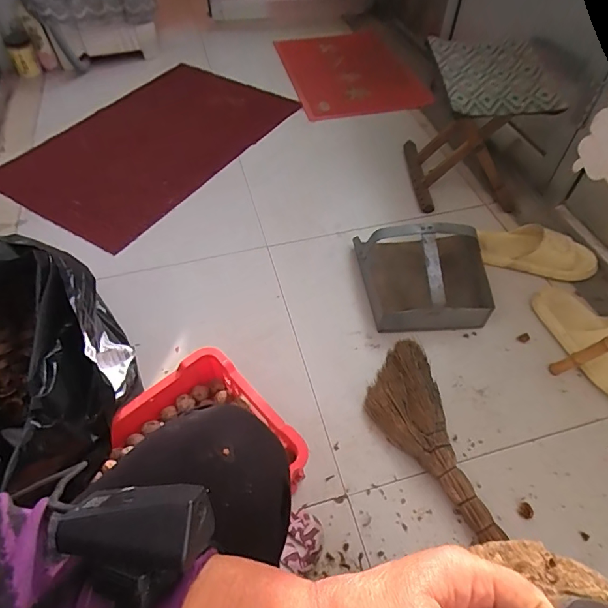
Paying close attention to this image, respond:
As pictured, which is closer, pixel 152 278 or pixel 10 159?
pixel 152 278

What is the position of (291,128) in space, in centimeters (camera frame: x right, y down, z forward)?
(-3.9, -56.5, 139.5)

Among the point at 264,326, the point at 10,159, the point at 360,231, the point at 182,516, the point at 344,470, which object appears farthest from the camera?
the point at 10,159

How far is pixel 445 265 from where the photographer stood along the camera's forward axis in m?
1.081

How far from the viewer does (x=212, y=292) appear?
1021 millimetres

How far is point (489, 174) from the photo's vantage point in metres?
1.135

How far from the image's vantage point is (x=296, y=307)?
38.16 inches

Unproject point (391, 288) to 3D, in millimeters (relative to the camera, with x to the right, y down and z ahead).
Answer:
(198, -36, 981)

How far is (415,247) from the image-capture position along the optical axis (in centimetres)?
108.2

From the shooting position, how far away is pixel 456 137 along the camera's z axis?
117.2cm

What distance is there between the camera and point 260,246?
1057 mm

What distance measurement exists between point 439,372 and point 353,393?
0.573 ft

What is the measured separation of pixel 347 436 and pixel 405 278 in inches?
15.97

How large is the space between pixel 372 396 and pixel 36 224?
0.976 metres

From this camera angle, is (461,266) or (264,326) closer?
(264,326)

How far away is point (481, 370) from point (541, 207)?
0.537 m

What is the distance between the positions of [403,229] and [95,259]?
2.379ft

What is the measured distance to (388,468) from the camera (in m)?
0.739

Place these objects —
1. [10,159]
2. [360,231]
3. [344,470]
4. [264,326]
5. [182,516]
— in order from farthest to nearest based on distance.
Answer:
[10,159]
[360,231]
[264,326]
[344,470]
[182,516]

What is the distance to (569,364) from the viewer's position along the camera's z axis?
81.9cm

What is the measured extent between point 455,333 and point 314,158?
70.9cm

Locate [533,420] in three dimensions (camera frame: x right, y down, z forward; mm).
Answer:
(425, 215, 802)

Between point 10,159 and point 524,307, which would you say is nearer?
point 524,307
